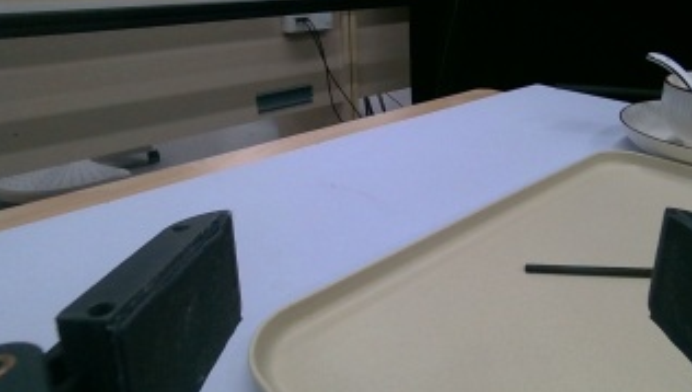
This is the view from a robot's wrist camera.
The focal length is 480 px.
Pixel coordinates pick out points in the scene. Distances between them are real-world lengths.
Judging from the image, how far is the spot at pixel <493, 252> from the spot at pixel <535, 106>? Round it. 0.37m
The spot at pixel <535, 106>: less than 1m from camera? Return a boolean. true
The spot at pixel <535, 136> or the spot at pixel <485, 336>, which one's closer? the spot at pixel <485, 336>
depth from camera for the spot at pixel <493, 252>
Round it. 0.29m
